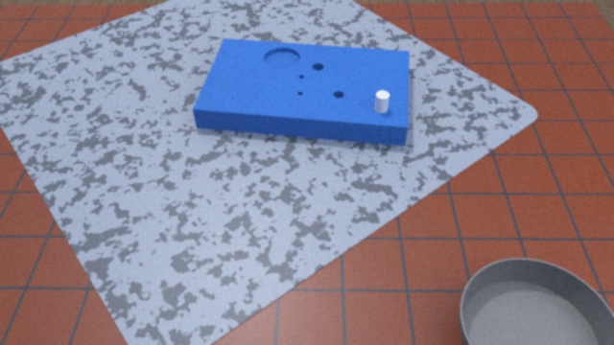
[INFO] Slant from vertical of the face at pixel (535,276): 13 deg
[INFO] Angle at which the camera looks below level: 47 deg
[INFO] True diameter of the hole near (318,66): 1.1 cm
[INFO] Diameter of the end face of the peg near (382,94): 1.1 cm
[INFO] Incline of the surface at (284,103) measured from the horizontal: 0 deg
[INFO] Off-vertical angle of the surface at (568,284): 9 deg
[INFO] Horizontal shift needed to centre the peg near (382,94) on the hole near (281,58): 11.6 cm
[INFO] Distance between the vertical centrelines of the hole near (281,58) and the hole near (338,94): 7.7 cm
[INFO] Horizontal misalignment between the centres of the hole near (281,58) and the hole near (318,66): 3.7 cm
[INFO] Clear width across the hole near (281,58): 3.5 cm
